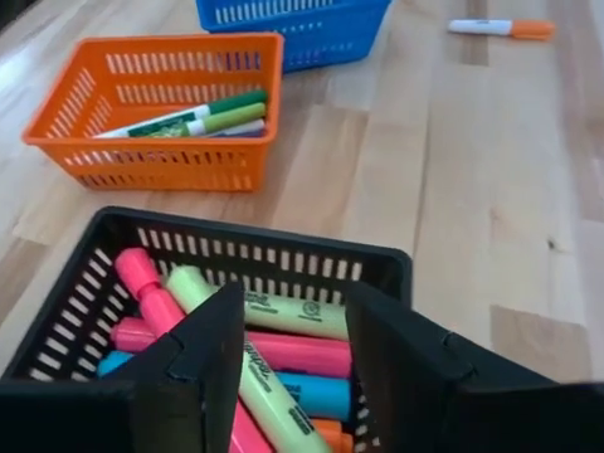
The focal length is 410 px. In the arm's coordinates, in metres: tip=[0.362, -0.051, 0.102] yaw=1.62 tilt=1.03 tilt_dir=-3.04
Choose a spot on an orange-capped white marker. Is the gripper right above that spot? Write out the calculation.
Orange-capped white marker: pixel (497, 29)
Spot straight below the gripper: (304, 402)
Offset right in the image ≈ 0.195 m
Offset up in the image ≈ 0.314 m
Image right, in the arm's axes = (cos(yaw), sin(yaw)) = (cos(1.62), sin(1.62)) = (-0.049, 0.999)
Image up, in the arm's axes = (-sin(yaw), cos(yaw)) = (-0.999, -0.049)
Move = offset right * image right + offset up * image up = 0.195 * (-0.049, 0.999) + 0.314 * (-0.999, -0.049) = (-0.323, 0.179) m
New position = tip + move = (0.362, -0.051) + (-0.323, 0.179) = (0.039, 0.128) m
Distance to move = sqrt((-0.323)^2 + 0.179^2) = 0.369 m
Lined up (within 0.02 m)? 0.369 >= 0.02, so no
